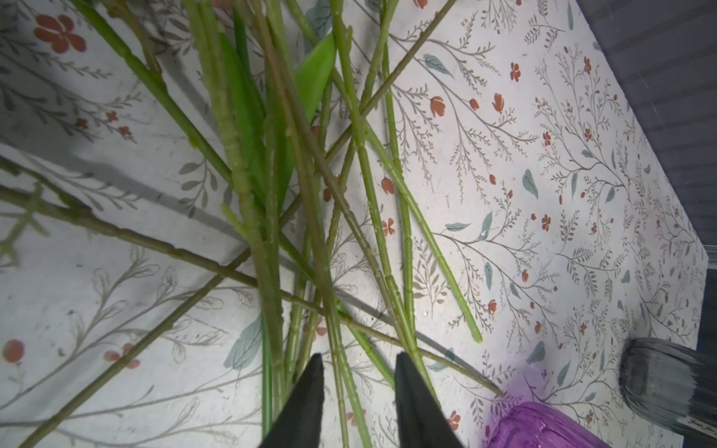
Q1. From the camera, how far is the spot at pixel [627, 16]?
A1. Looks like 0.313 meters.

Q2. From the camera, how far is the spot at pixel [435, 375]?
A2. Looks like 0.192 meters.

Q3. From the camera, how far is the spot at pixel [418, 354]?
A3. Looks like 0.176 meters.

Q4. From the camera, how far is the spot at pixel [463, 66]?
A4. Looks like 0.204 meters.

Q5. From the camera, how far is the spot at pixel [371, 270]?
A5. Looks like 0.166 meters.

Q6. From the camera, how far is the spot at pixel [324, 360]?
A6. Looks like 0.151 meters.

